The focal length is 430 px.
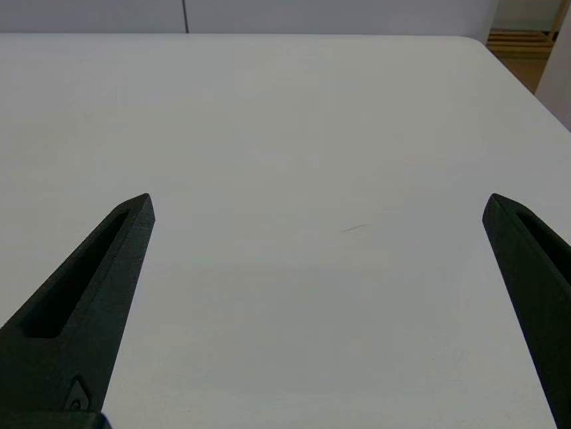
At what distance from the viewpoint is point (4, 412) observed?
0.07 m

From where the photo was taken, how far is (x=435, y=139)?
438 mm

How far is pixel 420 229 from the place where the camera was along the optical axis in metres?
0.34

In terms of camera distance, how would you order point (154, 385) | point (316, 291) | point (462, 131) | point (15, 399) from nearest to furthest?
1. point (15, 399)
2. point (154, 385)
3. point (316, 291)
4. point (462, 131)

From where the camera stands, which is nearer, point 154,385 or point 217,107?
point 154,385

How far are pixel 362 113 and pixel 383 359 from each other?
0.29 meters

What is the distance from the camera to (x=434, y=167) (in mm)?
404

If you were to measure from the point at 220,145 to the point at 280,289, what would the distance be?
0.18 meters

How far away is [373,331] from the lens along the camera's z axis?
0.914 ft

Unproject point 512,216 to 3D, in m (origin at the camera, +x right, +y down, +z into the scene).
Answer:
(0.062, 0.001, 0.119)

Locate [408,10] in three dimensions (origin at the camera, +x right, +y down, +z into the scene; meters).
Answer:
(0.171, -0.284, 0.607)

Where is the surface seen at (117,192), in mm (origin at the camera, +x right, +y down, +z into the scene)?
(-149, -19, 374)

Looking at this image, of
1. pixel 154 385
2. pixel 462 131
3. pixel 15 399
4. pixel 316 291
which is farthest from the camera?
pixel 462 131

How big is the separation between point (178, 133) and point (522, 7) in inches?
98.70

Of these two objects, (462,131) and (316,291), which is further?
(462,131)

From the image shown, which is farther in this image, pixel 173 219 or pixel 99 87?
pixel 99 87

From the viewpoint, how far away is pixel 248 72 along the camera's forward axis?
54.2 cm

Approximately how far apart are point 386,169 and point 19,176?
339 millimetres

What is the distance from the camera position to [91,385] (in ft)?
0.30

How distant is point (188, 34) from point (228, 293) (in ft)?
1.56

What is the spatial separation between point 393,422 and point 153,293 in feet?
0.58

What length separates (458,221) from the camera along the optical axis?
1.154 feet

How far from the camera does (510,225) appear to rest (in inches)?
4.63
